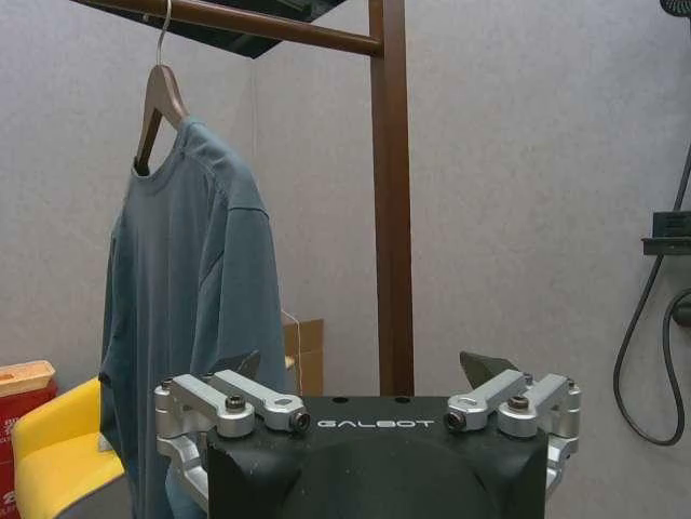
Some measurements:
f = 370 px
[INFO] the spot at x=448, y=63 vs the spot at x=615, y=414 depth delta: 11.9 inches
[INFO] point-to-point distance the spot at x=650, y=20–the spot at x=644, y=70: 4.1 inches
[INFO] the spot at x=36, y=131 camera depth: 54.1 inches
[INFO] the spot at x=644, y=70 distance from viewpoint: 32.1 inches
